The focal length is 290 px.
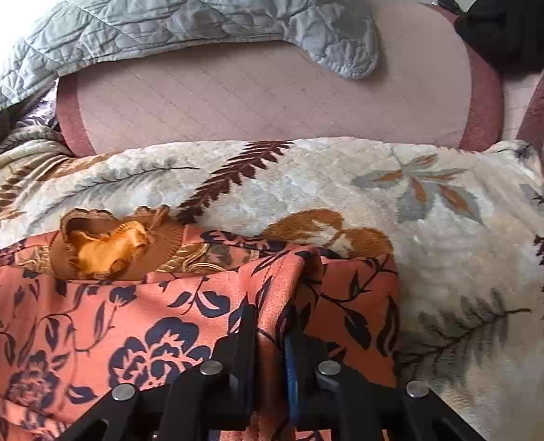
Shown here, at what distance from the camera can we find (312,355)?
0.279 ft

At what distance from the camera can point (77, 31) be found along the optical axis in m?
0.241

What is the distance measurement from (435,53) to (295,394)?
1.398ft

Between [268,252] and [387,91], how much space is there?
0.874 ft

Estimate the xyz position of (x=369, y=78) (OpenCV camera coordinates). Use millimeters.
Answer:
(124, -181, 319)

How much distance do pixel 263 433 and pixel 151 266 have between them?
17.2cm

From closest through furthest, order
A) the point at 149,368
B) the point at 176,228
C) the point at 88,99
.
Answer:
the point at 149,368, the point at 176,228, the point at 88,99

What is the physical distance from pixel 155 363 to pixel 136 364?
1.4 centimetres

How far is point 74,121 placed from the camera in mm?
379

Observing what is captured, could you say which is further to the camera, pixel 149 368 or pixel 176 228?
pixel 176 228

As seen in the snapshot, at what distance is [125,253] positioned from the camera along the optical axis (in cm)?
22.6

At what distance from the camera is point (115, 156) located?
36.6 cm

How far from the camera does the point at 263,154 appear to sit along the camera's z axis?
1.123 ft

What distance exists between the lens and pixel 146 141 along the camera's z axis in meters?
0.392

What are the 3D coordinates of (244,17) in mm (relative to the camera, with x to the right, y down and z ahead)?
(-29, -223, 257)

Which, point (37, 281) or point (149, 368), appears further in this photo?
point (37, 281)

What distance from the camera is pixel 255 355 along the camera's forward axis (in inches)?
3.42

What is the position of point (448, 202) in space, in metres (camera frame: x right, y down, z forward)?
(0.190, -0.021, 0.269)

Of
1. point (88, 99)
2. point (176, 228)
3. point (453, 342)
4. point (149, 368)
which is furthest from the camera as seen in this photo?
point (88, 99)

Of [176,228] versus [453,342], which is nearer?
[453,342]

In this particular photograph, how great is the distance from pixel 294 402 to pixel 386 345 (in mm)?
118

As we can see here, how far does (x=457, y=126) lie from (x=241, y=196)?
0.325 meters

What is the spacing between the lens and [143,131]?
1.258ft
